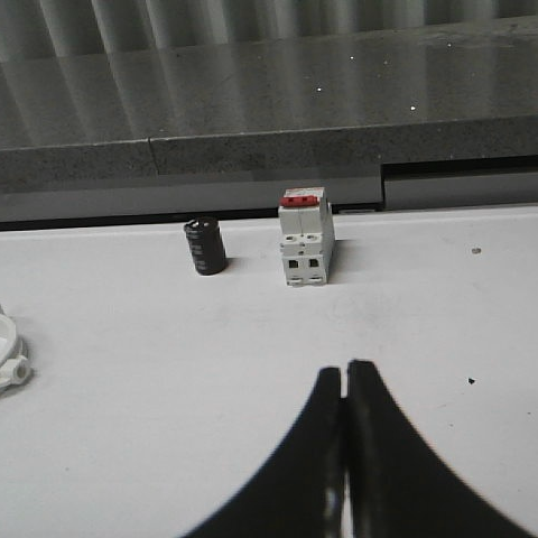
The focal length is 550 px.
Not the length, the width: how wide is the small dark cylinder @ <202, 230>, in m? 0.027
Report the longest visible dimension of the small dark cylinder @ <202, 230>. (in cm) 5.1
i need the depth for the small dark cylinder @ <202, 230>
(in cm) 48.0
